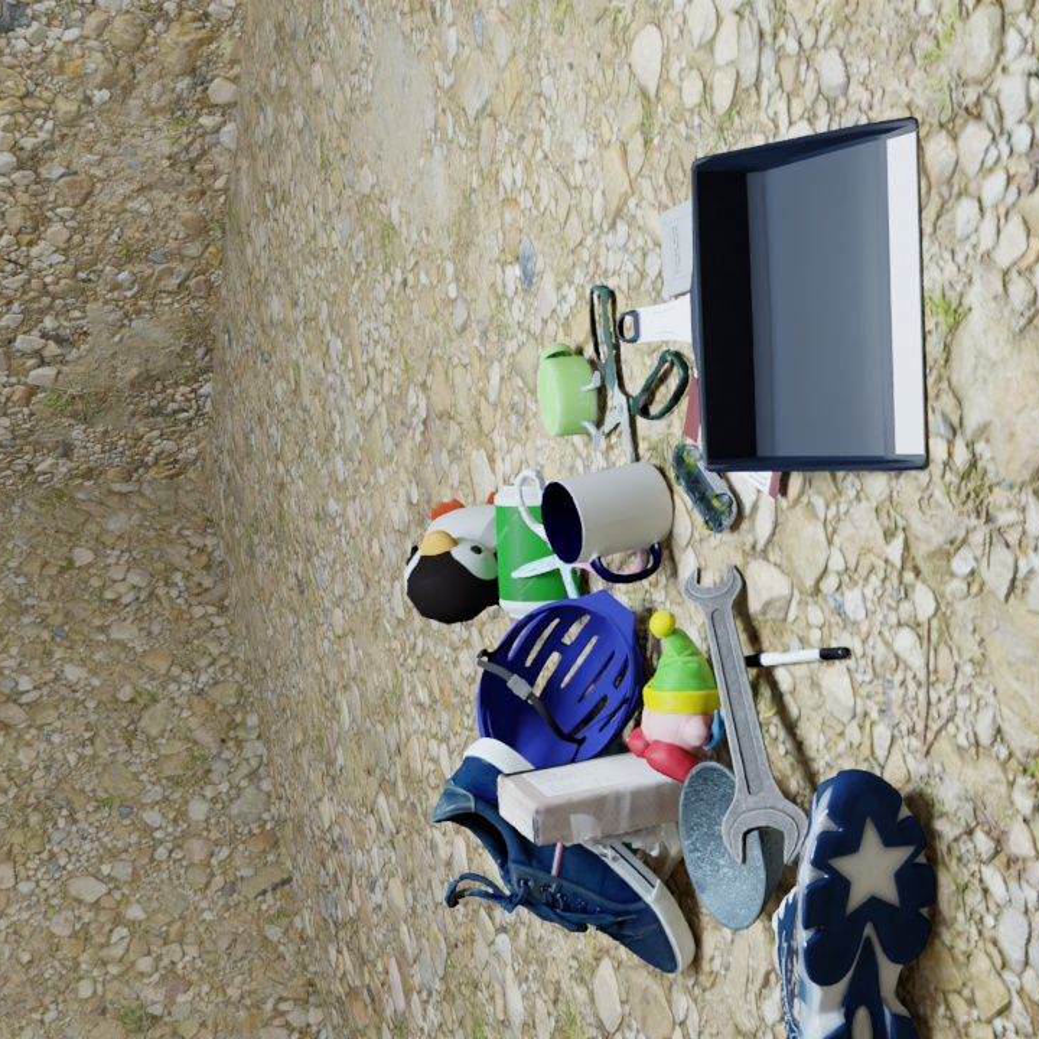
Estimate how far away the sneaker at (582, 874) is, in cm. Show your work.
Opposite edges: (452, 773), (680, 971)
Physical span parallel to the image plane ≈ 28.3 cm
Span in the image = √((680 − 452)² + (971 − 773)²) = 302 px
Focal length ≈ 1320 px
Depth = focal length × physical span / span in the image = 1320 × 28.3 / 302 = 123.7 cm
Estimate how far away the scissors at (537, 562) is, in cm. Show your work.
Opposite edges: (530, 467), (530, 612)
Physical span parallel to the image plane ≈ 14.4 cm
Span in the image = 612 − 467 = 145 px
Depth = focal length × physical span / span in the image = 1320 × 14.4 / 145 = 131.1 cm
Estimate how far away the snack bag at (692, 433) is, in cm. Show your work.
Opposite edges: (687, 401), (782, 497)
Physical span parallel to the image plane ≈ 11.3 cm
Span in the image = √((782 − 687)² + (497 − 401)²) = 135 px
Depth = focal length × physical span / span in the image = 1320 × 11.3 / 135 = 110.5 cm
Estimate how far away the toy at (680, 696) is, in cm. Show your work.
Opposite edges: (673, 614), (646, 761)
Physical span parallel to the image plane ≈ 13.1 cm
Span in the image = √((673 − 646)² + (761 − 614)²) = 149 px
Depth = focal length × physical span / span in the image = 1320 × 13.1 / 149 = 116.1 cm
